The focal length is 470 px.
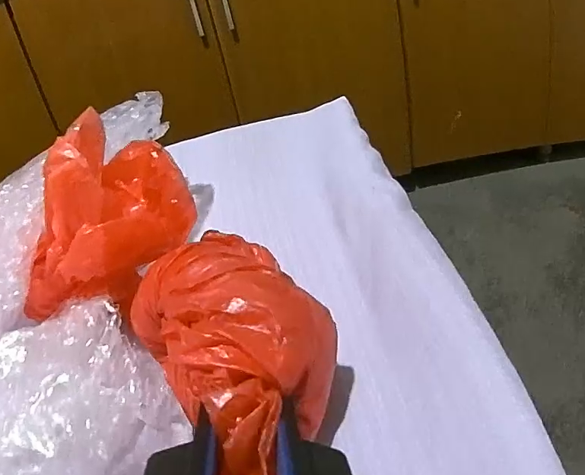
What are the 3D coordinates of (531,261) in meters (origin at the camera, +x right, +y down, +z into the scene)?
(0.513, 0.038, 0.909)

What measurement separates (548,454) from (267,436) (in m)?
0.085

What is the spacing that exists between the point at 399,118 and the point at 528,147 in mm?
397

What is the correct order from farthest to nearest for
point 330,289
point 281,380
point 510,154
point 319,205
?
point 510,154 → point 319,205 → point 330,289 → point 281,380

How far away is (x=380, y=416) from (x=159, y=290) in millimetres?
83

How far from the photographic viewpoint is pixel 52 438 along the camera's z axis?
0.359 feet

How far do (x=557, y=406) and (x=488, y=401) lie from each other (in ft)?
2.244

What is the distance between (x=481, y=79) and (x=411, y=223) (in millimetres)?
957

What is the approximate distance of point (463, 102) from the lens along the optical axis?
102.7 centimetres

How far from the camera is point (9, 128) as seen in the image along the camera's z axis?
86.2cm

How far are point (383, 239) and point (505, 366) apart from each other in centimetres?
8.5

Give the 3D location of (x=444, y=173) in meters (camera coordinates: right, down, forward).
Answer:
(0.405, -0.176, 1.195)

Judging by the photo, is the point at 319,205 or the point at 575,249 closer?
the point at 319,205

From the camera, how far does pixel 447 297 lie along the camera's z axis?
0.555 feet

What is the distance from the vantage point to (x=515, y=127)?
108.3 centimetres

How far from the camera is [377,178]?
24.2 centimetres

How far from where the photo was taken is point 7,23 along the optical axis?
737 mm

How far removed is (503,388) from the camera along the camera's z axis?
0.133 m

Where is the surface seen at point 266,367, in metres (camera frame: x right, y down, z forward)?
(-0.006, 0.031, 0.108)

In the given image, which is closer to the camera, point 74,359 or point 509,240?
point 74,359

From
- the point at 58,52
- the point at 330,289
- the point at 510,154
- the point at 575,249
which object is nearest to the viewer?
the point at 330,289

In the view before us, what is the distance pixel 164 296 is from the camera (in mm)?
130

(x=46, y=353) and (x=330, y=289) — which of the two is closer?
(x=46, y=353)
